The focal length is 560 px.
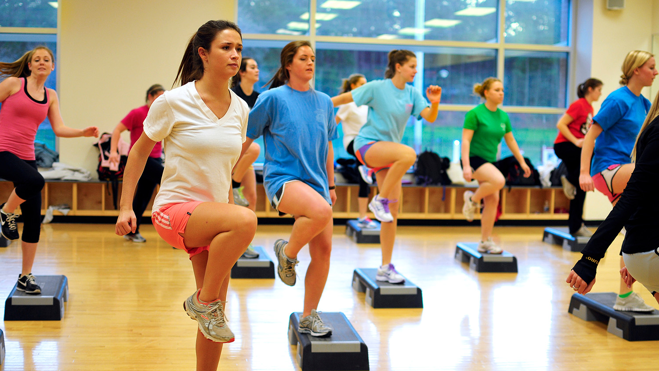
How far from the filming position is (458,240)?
6.45m

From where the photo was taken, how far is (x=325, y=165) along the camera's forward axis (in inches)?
115

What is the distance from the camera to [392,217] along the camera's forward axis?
3.63 meters

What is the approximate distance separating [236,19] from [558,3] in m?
4.61

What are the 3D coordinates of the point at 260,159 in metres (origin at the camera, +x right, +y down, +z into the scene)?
(-0.97, -0.36, 7.80)

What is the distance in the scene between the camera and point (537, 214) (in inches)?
293

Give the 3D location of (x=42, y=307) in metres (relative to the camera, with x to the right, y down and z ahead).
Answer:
(-1.63, 0.70, 3.19)

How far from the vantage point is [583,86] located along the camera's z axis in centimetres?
574

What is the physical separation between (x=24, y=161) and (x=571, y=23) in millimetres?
7430

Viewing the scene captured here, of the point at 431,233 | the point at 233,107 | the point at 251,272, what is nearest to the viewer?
the point at 233,107

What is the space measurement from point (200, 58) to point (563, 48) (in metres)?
7.26

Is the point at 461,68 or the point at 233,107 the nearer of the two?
the point at 233,107

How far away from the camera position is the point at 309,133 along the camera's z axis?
108 inches

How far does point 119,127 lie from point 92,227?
6.19 feet

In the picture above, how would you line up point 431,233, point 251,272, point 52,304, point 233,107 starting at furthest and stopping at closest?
point 431,233
point 251,272
point 52,304
point 233,107

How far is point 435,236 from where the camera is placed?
264 inches

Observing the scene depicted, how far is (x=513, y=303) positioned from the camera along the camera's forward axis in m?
3.83

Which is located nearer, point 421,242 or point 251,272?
point 251,272

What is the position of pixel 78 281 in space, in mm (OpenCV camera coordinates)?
(-1834, 705, 4090)

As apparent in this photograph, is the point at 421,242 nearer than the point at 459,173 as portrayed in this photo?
Yes

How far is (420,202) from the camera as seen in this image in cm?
762

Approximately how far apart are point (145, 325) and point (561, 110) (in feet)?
22.6

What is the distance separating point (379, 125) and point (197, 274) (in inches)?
78.8
